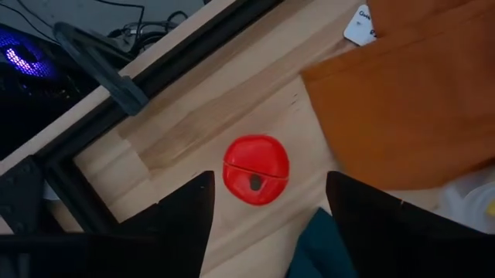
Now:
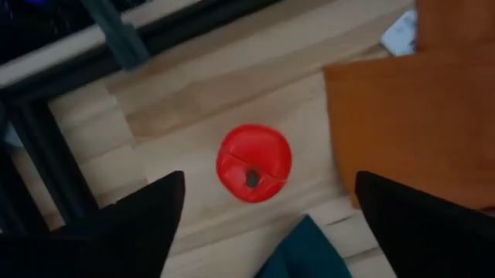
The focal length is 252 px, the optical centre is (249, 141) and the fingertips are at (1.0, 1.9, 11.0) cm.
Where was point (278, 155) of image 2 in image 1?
[274, 157]
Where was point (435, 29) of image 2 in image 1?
[388, 15]
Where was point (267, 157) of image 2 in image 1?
[265, 160]
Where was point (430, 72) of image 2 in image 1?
[395, 52]
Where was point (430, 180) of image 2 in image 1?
[423, 149]
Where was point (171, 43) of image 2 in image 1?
[164, 85]
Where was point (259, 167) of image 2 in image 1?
[260, 171]
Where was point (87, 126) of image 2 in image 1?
[108, 171]
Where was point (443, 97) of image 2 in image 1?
[413, 71]
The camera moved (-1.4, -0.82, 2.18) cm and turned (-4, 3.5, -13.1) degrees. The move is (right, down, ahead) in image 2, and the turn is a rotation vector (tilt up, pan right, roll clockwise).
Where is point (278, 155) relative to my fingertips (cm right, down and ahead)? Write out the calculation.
In image 1: (274, 157)
Lens distortion: small
Corrected for the turn = (274, 157) rotated by (4, -3.5, 13.1) degrees = (256, 143)
Parallax in x = 256 − 278 = -22 px
Pixels from centre = 256 − 249 = 7 px
Depth = (focal length × move right − pixels from centre × move ahead) ÷ parallax = (252 × (-1.4) − 7 × 2.18) ÷ (-22) = (-352.8 − 15.26) ÷ (-22) = -368.06 ÷ (-22) = 16.7 cm
Right of the camera = (x − centre x) × depth ÷ focal length = (278 − 249) × 16.7 ÷ 252 = 1.9 cm
Down from the camera = (y − centre y) × depth ÷ focal length = (155 − 141) × 16.7 ÷ 252 = 0.9 cm
From the fingertips = (right, down, depth) − fingertips = (1.9, 0.9, 16.7) − (1.0, 1.9, 11.0) = (0.9, -1.0, 5.7) cm
Between the fingers? no
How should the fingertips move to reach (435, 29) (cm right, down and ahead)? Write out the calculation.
In image 1: (388, 15)
Lens distortion: small
Corrected for the turn = (388, 15) rotated by (4, -3.5, 13.1) degrees = (399, 31)
Parallax in x = 399 − 435 = -36 px
Pixels from centre = 399 − 249 = 150 px
Depth = (focal length × move right − pixels from centre × move ahead) ÷ parallax = (252 × (-1.4) − 150 × 2.18) ÷ (-36) = (-352.8 − 327) ÷ (-36) = -679.8 ÷ (-36) = 18.9 cm
Right of the camera ≈ 14.2 cm
Down from the camera ≈ -8.5 cm
From the fingertips = (right, down, depth) − fingertips = (14.2, -8.5, 18.9) − (1.0, 1.9, 11.0) = (13.2, -10.4, 7.9) cm
Between the fingers? no
